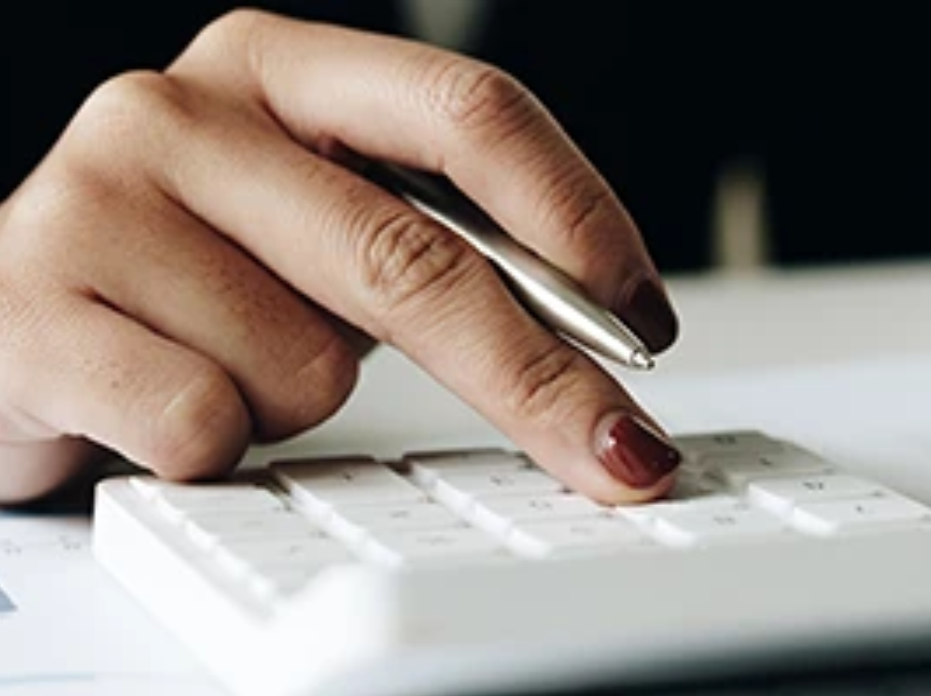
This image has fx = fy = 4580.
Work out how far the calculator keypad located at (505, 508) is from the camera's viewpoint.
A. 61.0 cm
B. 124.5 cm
A

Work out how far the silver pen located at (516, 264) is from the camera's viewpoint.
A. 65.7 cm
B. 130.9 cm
A

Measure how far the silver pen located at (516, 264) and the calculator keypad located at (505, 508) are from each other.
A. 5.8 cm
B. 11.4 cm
A

